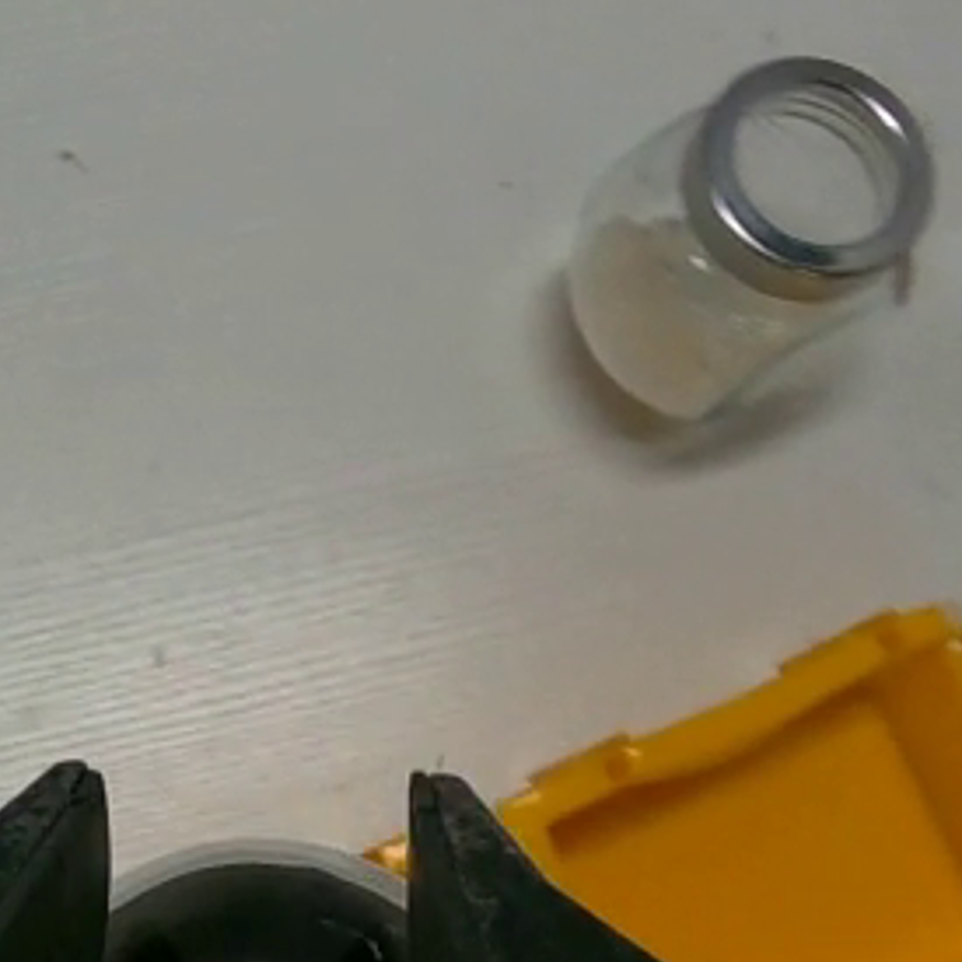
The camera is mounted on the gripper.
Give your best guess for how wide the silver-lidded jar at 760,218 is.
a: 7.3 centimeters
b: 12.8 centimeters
a
